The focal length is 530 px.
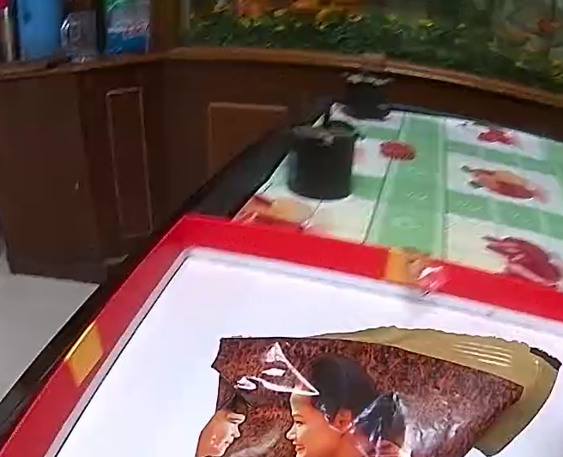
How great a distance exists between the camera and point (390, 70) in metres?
1.33

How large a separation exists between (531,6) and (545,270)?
3.972 feet

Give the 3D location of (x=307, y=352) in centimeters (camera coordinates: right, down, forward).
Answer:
(0.6, 2.8, 11.7)

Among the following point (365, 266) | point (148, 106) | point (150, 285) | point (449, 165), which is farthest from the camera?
point (148, 106)

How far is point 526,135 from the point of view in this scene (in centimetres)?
74.5

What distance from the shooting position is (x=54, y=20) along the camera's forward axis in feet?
4.70

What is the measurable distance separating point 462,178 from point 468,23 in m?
1.00

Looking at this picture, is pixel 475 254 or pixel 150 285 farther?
pixel 475 254

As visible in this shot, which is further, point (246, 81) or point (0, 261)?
point (0, 261)

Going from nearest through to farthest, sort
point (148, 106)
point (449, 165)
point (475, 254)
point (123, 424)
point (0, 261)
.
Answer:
point (123, 424) → point (475, 254) → point (449, 165) → point (148, 106) → point (0, 261)

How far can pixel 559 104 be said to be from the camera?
1256 millimetres

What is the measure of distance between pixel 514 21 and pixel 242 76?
2.510 ft

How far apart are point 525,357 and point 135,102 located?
59.26 inches

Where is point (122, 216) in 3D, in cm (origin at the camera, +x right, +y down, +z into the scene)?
(-49.6, -5.1, 161.9)

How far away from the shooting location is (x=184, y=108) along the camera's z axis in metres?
1.52

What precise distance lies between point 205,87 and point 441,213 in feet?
3.80

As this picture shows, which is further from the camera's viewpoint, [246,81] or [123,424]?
[246,81]

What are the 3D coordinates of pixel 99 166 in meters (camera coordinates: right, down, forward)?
(-0.535, -0.202, 1.513)

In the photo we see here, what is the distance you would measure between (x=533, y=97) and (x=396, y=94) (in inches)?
14.37

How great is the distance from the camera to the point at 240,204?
0.42m

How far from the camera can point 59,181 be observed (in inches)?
60.29

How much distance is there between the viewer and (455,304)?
0.30 meters

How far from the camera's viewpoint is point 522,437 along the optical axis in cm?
21.4
